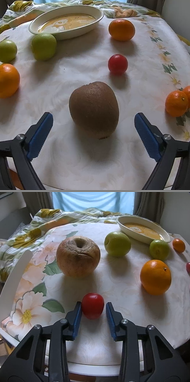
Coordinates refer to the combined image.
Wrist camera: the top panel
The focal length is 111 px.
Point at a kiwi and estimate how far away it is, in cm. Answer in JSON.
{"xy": [94, 108], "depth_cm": 10.2}
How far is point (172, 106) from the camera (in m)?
0.118
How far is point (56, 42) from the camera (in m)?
0.182
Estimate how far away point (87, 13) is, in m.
0.296
